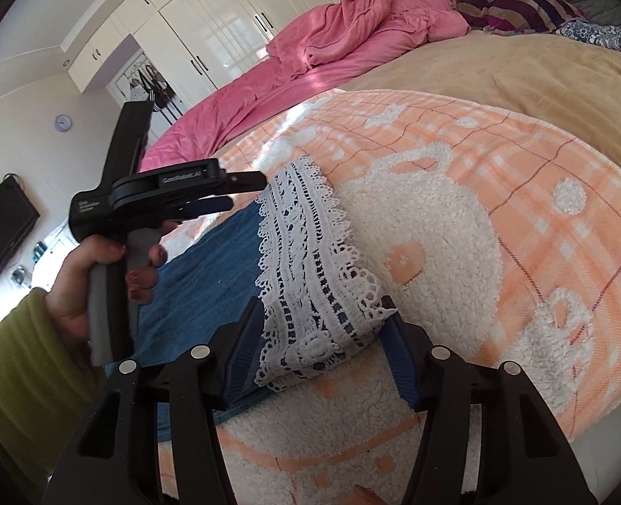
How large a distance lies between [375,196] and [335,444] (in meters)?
0.162

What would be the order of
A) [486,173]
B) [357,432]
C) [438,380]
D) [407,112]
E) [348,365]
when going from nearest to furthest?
[438,380]
[357,432]
[348,365]
[486,173]
[407,112]

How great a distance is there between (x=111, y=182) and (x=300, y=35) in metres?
0.859

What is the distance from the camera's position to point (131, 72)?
6.999 ft

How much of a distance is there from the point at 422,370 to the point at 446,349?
1.3 centimetres

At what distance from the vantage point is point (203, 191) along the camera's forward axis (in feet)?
0.543

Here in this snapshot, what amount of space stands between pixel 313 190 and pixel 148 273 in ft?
0.473

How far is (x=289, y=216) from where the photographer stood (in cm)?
18.9

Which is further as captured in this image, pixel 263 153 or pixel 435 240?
pixel 263 153

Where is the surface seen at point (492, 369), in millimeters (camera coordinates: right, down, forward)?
(61, 41, 65)

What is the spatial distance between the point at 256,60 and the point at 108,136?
1.957 metres

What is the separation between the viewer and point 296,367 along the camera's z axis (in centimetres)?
10.8

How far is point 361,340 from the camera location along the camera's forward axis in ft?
0.342

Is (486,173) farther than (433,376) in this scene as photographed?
Yes

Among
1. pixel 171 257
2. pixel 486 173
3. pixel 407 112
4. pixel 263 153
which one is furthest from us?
pixel 263 153

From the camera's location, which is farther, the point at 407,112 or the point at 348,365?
the point at 407,112

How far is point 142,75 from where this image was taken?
2.202 meters

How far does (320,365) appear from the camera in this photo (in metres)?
0.110

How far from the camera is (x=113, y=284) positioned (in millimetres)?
151

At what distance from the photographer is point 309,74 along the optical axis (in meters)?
0.612

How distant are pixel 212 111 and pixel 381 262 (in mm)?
874

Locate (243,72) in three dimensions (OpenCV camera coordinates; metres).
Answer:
(-0.703, -1.820, 2.082)

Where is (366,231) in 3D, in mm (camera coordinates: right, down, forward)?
(36, -13, 162)
